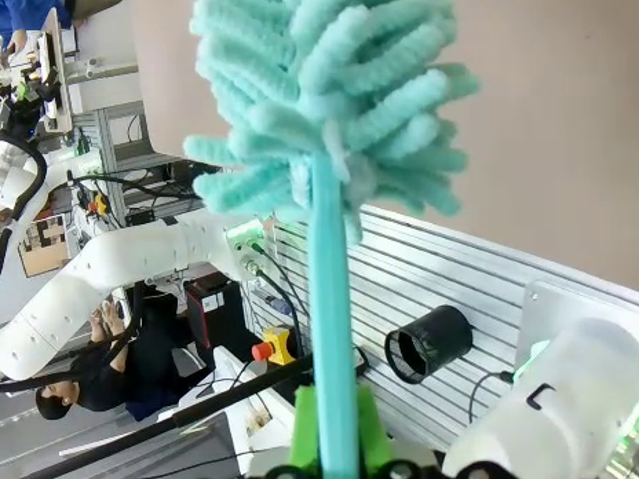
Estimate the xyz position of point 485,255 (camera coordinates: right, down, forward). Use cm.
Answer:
(21.5, 1.8, 61.6)

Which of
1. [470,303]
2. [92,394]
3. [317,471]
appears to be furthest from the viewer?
[92,394]

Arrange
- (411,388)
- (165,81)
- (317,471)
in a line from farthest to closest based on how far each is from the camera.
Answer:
(165,81)
(411,388)
(317,471)

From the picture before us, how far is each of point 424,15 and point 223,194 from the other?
0.265 ft

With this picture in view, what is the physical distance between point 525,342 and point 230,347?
206.2 centimetres

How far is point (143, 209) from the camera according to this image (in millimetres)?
2436

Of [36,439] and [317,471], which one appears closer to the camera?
[317,471]

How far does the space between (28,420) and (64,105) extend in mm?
3176

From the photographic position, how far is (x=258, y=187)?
0.476 feet

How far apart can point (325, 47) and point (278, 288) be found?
89.5cm

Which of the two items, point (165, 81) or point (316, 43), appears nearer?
point (316, 43)

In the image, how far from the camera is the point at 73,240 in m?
3.066

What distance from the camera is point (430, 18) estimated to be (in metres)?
0.135

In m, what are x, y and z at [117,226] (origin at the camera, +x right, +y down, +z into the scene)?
(-1.011, -0.078, 2.350)

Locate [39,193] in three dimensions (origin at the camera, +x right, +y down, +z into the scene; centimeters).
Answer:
(-62.0, -11.3, 97.8)

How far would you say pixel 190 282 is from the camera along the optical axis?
2.476 metres

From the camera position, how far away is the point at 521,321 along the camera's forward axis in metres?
0.573

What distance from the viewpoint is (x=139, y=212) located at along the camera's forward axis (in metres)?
2.391

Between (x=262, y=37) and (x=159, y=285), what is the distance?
265.6 cm

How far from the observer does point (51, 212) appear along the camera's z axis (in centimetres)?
294.8

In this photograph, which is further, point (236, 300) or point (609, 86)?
point (236, 300)

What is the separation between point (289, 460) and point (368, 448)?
0.80 inches

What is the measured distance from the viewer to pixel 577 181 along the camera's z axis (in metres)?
0.346
